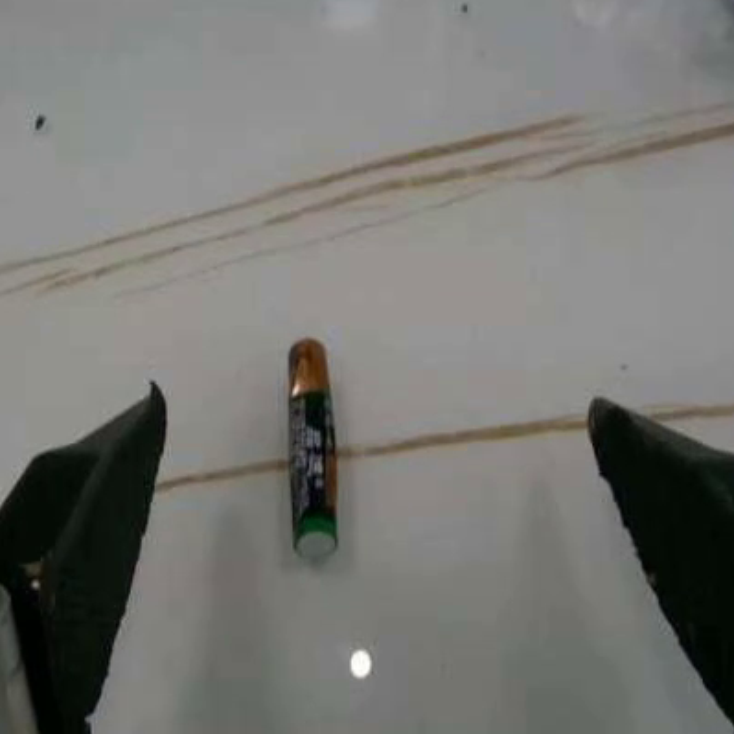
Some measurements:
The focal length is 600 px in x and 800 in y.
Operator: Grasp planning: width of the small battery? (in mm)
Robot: approximately 11 mm
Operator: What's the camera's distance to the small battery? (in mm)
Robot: approximately 137 mm
